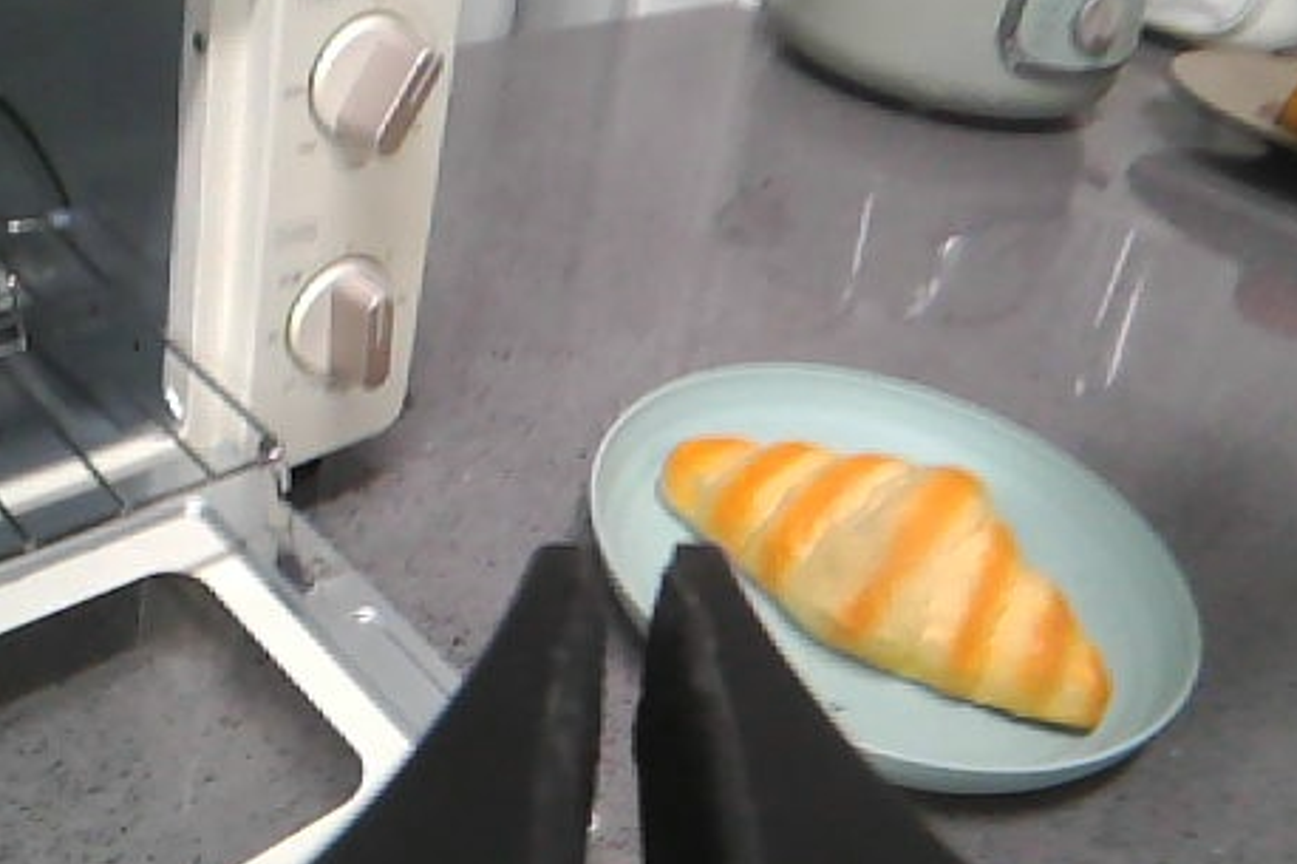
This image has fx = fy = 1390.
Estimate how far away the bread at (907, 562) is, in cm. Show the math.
Actual span ≈ 14.5 cm
Edge pixels: (667, 466), (1085, 633)
Span in pixels = √((1085 − 667)² + (633 − 466)²) = 450 px
Depth = focal length × actual span ÷ span in pixels = 1390 × 14.5 ÷ 450 = 44.8 cm
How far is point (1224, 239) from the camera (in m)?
0.813
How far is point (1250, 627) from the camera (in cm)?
49.3
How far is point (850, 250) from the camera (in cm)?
71.2
